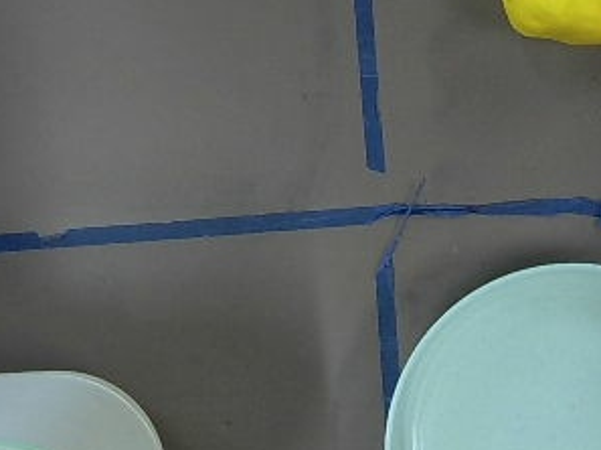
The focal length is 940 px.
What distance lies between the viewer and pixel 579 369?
1.723ft

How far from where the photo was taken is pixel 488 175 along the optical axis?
522 mm

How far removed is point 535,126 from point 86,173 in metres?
0.252

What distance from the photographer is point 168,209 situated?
52.5 centimetres

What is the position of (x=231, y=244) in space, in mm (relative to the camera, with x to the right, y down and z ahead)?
(-38, 10, 527)

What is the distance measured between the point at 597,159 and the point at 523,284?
83 millimetres

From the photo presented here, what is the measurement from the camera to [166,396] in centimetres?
53.6

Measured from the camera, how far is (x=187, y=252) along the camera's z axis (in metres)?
0.527

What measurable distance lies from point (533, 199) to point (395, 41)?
117 mm

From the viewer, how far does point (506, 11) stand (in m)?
0.493

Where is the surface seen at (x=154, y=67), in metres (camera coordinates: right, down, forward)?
(-0.081, -0.087, 0.516)

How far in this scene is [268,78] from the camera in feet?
1.694

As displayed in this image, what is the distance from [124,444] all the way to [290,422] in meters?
0.116

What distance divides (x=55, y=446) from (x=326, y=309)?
0.603 ft

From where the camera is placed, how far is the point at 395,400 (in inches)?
20.23

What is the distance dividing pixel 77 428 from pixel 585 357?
0.275 m

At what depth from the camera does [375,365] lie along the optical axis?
0.534 m

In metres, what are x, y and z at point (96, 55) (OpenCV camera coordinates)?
(-0.114, -0.094, 0.515)
